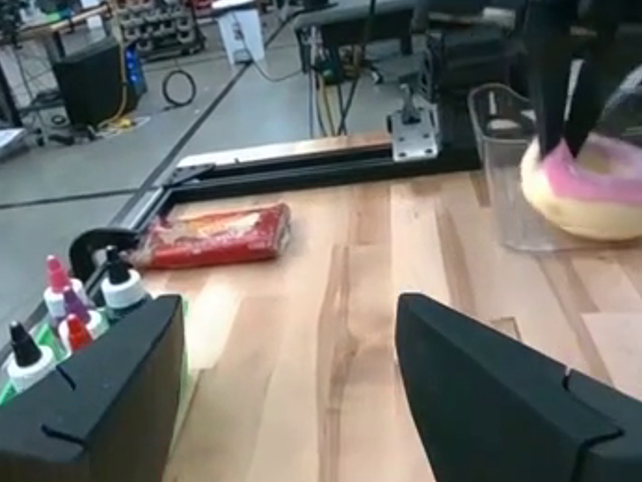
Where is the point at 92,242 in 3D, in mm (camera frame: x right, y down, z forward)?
(-247, 2, 625)

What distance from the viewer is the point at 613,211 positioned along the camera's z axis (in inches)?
19.13

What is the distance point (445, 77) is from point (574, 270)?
260 mm

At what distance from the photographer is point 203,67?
546.7cm

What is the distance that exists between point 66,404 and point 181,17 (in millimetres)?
5807

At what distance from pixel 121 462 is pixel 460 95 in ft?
2.214

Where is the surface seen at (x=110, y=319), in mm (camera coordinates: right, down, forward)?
(-143, 53, 398)

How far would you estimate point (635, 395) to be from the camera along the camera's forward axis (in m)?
0.387

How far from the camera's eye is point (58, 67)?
4.082m

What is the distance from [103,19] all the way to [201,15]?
3.074ft

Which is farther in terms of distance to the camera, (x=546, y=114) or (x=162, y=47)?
(x=162, y=47)

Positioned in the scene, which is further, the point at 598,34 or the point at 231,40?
the point at 231,40

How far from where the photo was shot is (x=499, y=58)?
0.648 m

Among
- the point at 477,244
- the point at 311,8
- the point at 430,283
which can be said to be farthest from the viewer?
the point at 311,8

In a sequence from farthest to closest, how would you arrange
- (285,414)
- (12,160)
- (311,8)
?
1. (12,160)
2. (311,8)
3. (285,414)

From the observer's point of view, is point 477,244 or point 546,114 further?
point 477,244

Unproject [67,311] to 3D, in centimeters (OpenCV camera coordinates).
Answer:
(-15.4, 4.3, 35.3)

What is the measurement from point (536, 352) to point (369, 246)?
0.505m

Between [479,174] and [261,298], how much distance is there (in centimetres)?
30.1

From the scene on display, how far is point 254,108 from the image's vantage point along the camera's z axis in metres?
4.121

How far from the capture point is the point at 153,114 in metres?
4.504

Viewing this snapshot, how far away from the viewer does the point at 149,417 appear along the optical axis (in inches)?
3.14

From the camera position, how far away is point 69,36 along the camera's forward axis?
15.786ft
